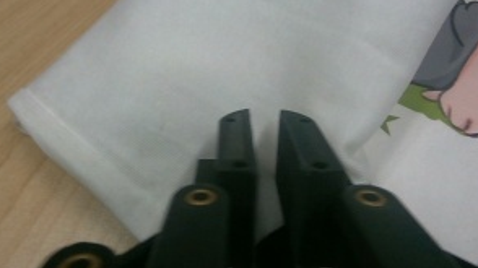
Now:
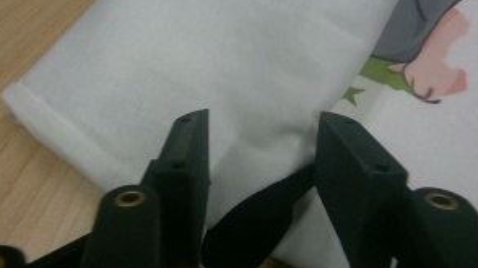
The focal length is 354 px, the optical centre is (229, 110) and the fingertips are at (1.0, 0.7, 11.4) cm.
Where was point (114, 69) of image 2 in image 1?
[135, 82]
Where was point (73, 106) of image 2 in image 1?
[89, 121]
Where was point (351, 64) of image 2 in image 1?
[391, 92]
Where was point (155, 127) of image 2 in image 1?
[179, 150]
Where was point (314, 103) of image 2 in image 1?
[350, 134]
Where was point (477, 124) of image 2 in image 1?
out of view
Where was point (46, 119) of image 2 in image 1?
[58, 133]
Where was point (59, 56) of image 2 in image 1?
[71, 61]
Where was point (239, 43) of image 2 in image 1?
[267, 59]
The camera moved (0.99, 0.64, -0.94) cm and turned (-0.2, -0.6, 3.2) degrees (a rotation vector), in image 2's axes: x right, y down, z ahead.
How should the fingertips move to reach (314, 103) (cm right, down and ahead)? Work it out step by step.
Match in image 1: (350, 134)
Lens distortion: small
With the camera's turn undone = (350, 134) rotated by (0.2, 0.6, -3.2) degrees = (355, 126)
Disparity in x = 355 - 314 = 41 px
Pixels from centre = 355 - 229 = 126 px
Depth = (focal length × move right - pixels from centre × move ahead) / disparity = (354 × 0.99 - 126 × (-0.94)) / 41 = (350.46 - (-118.44)) / 41 = 468.9 / 41 = 11.4 cm
Right of the camera = (x - centre x) × depth / focal length = (314 - 229) × 11.4 / 354 = 2.7 cm
Down from the camera = (y - centre y) × depth / focal length = (103 - 110) × 11.4 / 354 = -0.2 cm
Offset = (right, down, depth) - fingertips = (2.7, -0.2, 11.4) - (1.0, 0.7, 11.4) = (1.7, -0.9, 0.0) cm
Would the fingertips close on that exact spot? yes
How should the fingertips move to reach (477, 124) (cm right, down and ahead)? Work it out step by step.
Match in image 1: out of view, so can't triangulate
Estimated depth ≈ 12.7 cm
Right of the camera = (x - centre x) × depth / focal length = (477 - 229) × 12.7 / 354 = 8.9 cm
Down from the camera = (y - centre y) × depth / focal length = (124 - 110) × 12.7 / 354 = 0.5 cm
Offset = (right, down, depth) - fingertips = (8.9, 0.5, 12.7) - (1.0, 0.7, 11.4) = (7.9, -0.2, 1.3) cm
Would the fingertips close on that exact spot? no
